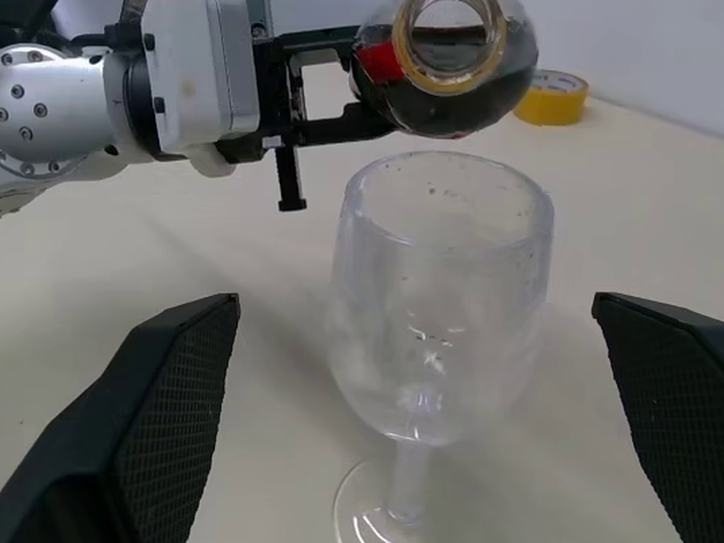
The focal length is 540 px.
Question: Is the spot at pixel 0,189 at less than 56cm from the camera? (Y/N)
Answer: Y

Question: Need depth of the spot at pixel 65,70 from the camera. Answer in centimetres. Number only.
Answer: 21.9

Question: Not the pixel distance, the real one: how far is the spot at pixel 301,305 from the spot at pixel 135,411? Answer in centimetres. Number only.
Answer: 30.9

